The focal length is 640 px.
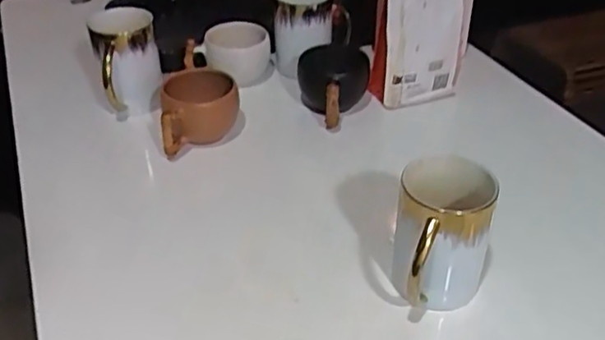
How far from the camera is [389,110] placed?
76.4 cm

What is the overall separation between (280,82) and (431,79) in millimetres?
185

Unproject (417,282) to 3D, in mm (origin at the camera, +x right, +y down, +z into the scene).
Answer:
(85, 83, 470)

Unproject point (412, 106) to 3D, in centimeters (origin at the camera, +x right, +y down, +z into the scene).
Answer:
(13.3, -7.7, 77.6)

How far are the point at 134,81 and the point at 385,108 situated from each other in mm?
290

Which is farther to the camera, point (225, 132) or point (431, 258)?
point (225, 132)

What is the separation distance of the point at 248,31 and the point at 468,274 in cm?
44.0

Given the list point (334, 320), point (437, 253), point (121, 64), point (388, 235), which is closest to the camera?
point (437, 253)

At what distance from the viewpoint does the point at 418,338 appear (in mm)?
492

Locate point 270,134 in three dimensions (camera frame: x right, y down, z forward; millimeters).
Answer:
(-37, -41, 745)

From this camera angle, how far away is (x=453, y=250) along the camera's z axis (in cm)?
46.9

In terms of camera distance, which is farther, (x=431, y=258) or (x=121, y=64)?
(x=121, y=64)

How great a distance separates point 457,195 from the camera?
50.4 centimetres

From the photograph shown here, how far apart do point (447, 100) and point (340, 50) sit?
14.6cm

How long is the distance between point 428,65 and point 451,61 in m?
0.028

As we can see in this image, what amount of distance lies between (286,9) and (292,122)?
0.139 m

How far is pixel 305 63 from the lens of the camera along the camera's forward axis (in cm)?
74.7

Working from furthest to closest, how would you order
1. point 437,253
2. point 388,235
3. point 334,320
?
point 388,235, point 334,320, point 437,253

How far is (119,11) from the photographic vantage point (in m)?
0.785

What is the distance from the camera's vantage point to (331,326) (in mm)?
509

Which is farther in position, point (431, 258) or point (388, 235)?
point (388, 235)

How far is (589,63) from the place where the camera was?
6.568ft

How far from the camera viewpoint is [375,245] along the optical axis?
588mm
